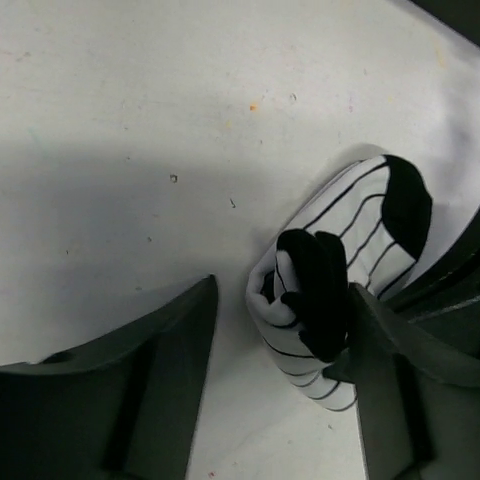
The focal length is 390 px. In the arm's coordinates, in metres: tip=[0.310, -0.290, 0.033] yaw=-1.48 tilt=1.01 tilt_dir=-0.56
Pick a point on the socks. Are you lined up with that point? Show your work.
Socks: pixel (343, 255)
Where the gripper would land if lowered vertically: (281, 289)
Offset right in the picture ≈ 0.018 m
Offset up in the picture ≈ 0.013 m
Picture right, in the arm's axes = (cos(yaw), sin(yaw)) = (cos(-1.48), sin(-1.48)) = (0.091, -0.996)
Picture up, in the arm's axes = (-sin(yaw), cos(yaw)) = (0.996, 0.091)
Move = offset right · picture right + offset up · picture up = 0.018 · (0.091, -0.996) + 0.013 · (0.996, 0.091) = (0.015, -0.017) m
Goal = tip + move = (0.310, -0.290) + (0.015, -0.017) = (0.325, -0.307) m
Length of the move = √(0.015² + (-0.017)²) = 0.023 m
Lined up (within 0.02 m)? 0.023 ≥ 0.02, so no
